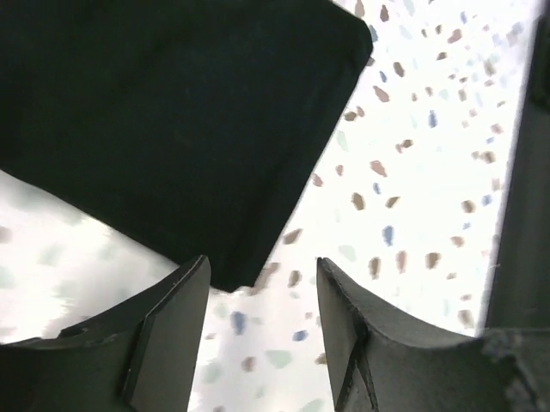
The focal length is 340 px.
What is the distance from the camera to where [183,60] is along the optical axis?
8.95 inches

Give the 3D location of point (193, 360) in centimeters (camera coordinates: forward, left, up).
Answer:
(12.2, 3.2, -5.6)

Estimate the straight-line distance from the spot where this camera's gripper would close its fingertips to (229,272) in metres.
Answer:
0.084

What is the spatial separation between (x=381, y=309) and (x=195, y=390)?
0.170 meters

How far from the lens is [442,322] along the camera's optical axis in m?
0.307

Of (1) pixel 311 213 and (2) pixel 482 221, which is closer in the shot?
(1) pixel 311 213

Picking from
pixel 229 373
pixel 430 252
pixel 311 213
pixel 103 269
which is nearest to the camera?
pixel 103 269

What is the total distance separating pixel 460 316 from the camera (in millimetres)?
318

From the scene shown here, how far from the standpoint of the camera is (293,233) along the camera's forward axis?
252mm

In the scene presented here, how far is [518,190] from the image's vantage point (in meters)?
0.380

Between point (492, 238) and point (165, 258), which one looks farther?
point (492, 238)

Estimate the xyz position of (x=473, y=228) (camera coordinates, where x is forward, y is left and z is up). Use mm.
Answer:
(341, -198, -21)

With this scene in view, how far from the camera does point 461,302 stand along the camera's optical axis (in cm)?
32.1

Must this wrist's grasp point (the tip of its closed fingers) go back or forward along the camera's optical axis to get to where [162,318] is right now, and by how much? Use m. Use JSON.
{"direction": "back", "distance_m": 0.060}

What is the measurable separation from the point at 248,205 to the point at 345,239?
86 mm

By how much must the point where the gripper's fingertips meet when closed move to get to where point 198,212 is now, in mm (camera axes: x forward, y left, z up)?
(72, 46, 22)

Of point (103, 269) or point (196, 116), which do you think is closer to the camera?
point (103, 269)

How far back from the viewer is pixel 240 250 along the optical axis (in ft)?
0.758

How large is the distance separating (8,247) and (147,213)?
0.072 m

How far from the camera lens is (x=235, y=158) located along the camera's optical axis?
236 mm

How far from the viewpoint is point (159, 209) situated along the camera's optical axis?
0.210 m

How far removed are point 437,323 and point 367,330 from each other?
0.275m

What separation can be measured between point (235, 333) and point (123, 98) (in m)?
0.168

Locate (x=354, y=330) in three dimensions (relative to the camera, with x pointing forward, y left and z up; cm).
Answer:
(8.0, -1.8, -2.9)

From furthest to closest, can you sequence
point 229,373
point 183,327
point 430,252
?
point 430,252, point 229,373, point 183,327

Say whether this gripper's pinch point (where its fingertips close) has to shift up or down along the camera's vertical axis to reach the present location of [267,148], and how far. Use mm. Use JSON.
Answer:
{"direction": "up", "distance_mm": 69}

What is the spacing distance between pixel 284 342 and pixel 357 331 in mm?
175
